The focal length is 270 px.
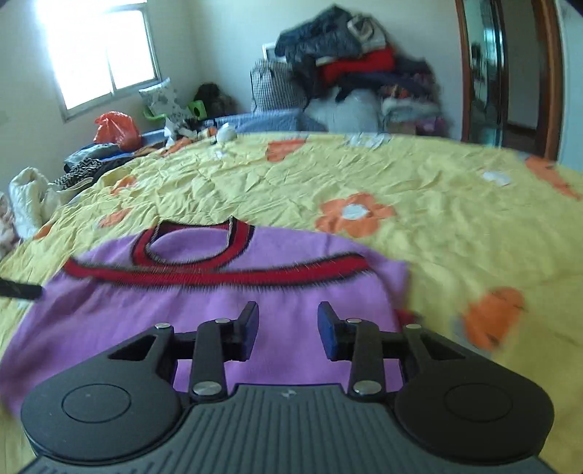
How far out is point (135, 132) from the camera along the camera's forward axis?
130.3 cm

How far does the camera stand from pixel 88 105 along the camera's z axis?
5.233 feet

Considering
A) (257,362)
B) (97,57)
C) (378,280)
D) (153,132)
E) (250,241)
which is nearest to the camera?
(257,362)

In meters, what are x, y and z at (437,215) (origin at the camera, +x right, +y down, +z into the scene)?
(0.179, -0.035, 0.292)

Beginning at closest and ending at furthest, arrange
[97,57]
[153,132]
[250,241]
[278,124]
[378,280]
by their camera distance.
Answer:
[378,280] → [250,241] → [278,124] → [153,132] → [97,57]

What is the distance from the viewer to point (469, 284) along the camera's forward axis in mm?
203

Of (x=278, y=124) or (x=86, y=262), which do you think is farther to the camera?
(x=278, y=124)

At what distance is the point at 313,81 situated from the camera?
1.620 metres

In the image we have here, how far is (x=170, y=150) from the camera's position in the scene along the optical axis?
0.781 m

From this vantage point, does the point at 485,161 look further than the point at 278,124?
No

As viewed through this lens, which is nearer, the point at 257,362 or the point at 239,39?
the point at 257,362

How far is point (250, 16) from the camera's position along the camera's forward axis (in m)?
1.928

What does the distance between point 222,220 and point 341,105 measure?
1.664 m

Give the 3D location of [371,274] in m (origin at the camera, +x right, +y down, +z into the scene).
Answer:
(0.070, 0.025, 0.225)

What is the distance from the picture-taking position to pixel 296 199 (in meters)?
0.382

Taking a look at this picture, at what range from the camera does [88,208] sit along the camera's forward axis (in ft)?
1.697

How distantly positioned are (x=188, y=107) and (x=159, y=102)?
14.11 inches

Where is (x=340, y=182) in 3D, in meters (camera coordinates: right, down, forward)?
(0.079, -0.095, 0.402)

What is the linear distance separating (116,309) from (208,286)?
0.119 meters

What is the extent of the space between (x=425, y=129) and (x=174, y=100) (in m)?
2.161

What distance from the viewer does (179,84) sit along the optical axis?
234.2 cm

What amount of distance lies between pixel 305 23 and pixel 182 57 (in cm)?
146.4

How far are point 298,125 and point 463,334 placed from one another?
0.898m
